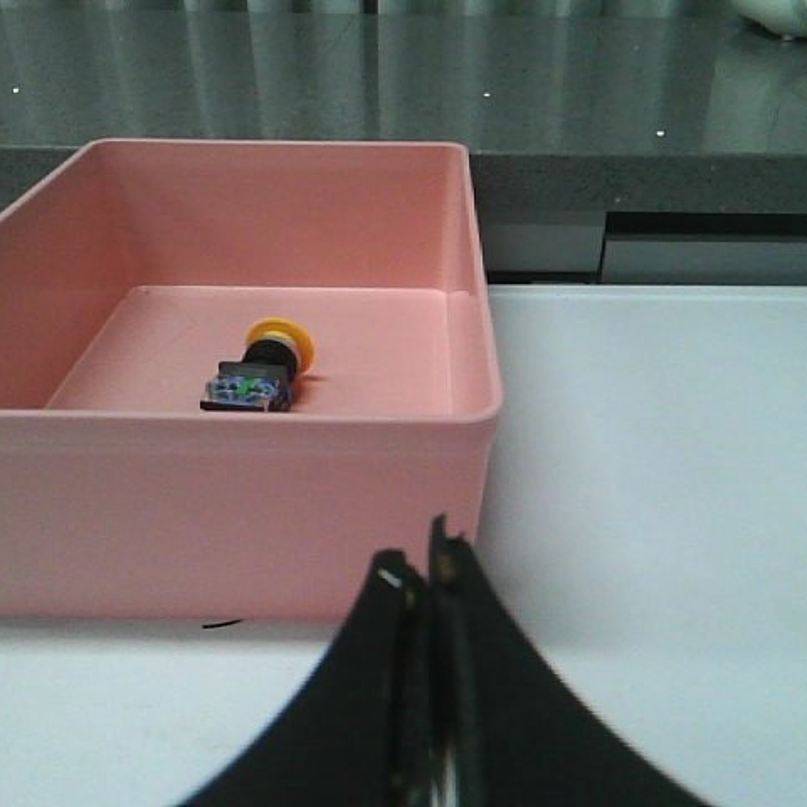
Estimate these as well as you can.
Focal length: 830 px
For this image, determine the depth of the pink bin located at (58, 479).
1. 66.6 cm 2. 43.2 cm 3. 28.1 cm
Answer: 3
left shift needed to align gripper with the pink bin located at (58, 479)?
1. Yes 2. No
Answer: 1
